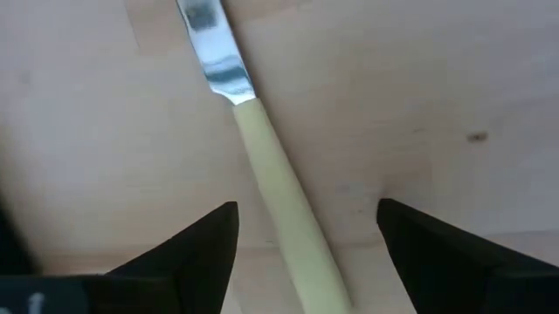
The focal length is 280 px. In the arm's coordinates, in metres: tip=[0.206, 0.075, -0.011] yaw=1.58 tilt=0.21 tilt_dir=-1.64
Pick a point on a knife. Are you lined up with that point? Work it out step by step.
Knife: at (271, 174)
Spot straight below the gripper: (307, 209)
Gap right in the image ≈ -0.013 m
Gap up in the image ≈ 0.014 m
Image right, in the arm's axes = (cos(yaw), sin(yaw)) = (cos(1.58), sin(1.58)) = (-0.009, 1.000)
Image up, in the arm's axes = (-sin(yaw), cos(yaw)) = (-1.000, -0.009)
Move = gap right * image right + gap up * image up = -0.013 * (-0.009, 1.000) + 0.014 * (-1.000, -0.009) = (-0.014, -0.013) m
Goal = tip + move = (0.206, 0.075) + (-0.014, -0.013) = (0.192, 0.062) m
Length of the move = sqrt((-0.014)^2 + (-0.013)^2) = 0.019 m
Lined up (within 0.02 m)? 0.019 < 0.02, so yes
